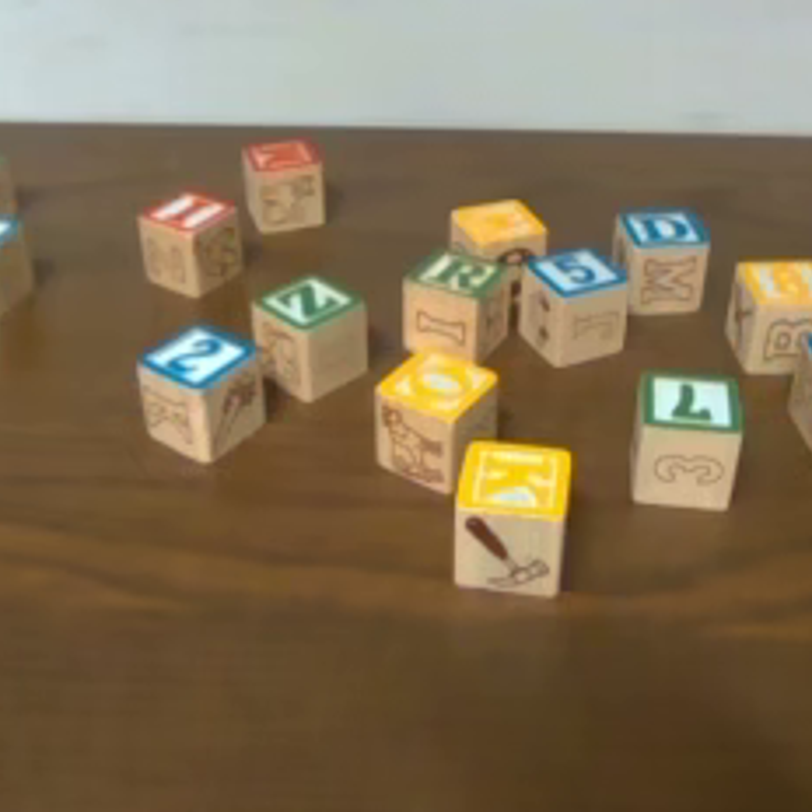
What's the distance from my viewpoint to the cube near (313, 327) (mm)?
It's 388 mm away.
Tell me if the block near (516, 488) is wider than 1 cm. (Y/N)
Y
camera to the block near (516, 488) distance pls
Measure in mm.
Depth: 317 mm.
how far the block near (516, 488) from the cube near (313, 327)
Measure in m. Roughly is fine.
Roughly 0.11 m in a straight line.
